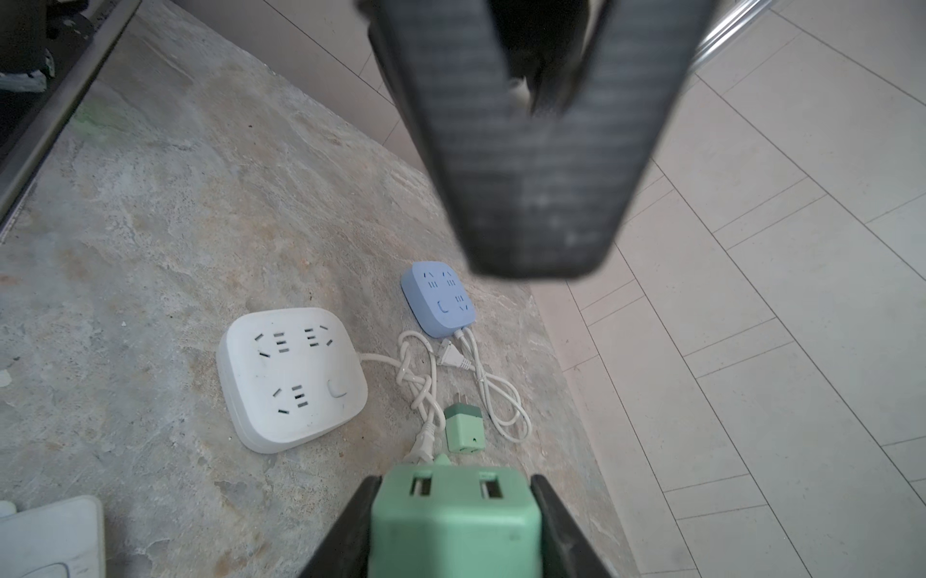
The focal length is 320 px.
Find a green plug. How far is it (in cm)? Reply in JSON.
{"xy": [464, 416], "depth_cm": 35.8}
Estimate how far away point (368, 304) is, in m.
0.375
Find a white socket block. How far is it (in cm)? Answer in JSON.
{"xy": [291, 374], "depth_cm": 24.4}
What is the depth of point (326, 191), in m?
0.421
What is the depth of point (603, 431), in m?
0.619
